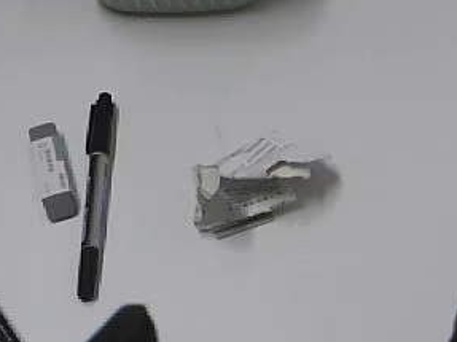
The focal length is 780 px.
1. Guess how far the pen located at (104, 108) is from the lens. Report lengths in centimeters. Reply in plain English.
Measured from the camera, the pen located at (104, 108) is 45.7 cm away.
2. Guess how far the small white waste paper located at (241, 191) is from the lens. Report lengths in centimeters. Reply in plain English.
Measured from the camera, the small white waste paper located at (241, 191) is 40.7 cm away.
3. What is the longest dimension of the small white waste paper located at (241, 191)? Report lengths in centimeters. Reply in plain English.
The estimate for the length of the small white waste paper located at (241, 191) is 7.2 cm.
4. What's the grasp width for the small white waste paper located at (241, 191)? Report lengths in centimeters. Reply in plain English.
The estimated width of the small white waste paper located at (241, 191) is 4.0 cm.
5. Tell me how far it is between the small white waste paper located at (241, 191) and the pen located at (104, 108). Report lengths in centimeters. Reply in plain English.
Going straight from the small white waste paper located at (241, 191) to the pen located at (104, 108) covers 10.9 cm.
